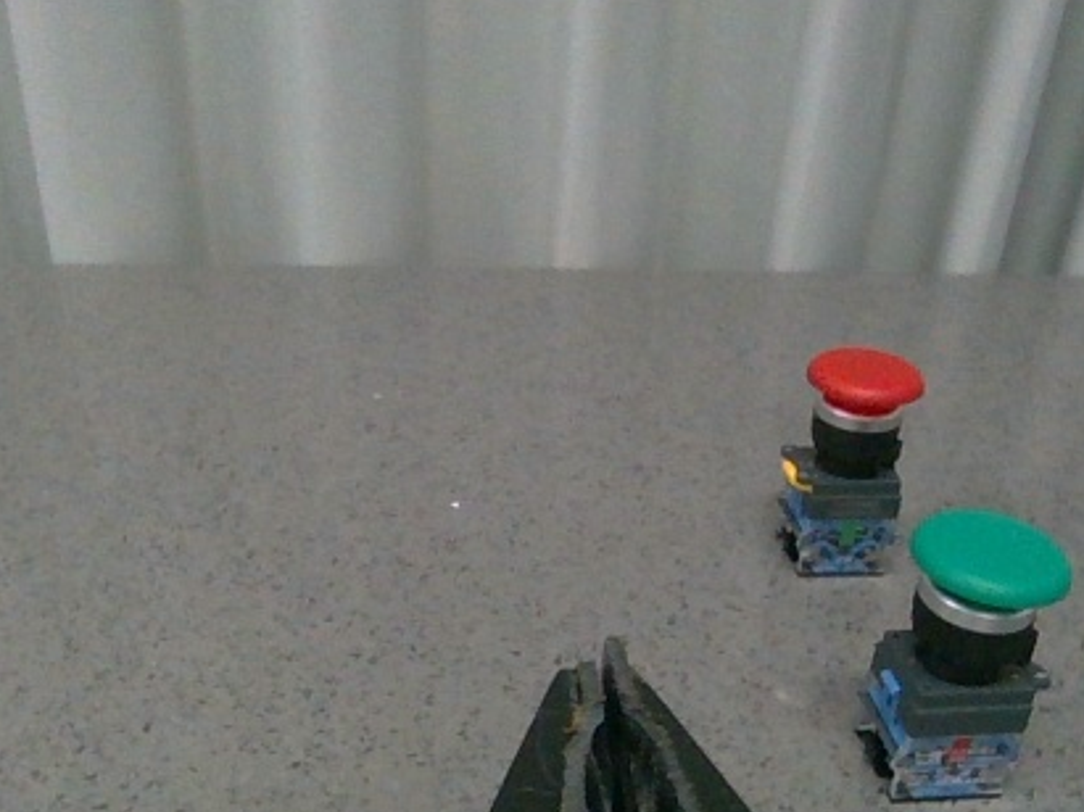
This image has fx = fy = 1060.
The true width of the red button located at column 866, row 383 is 1.4 inches.
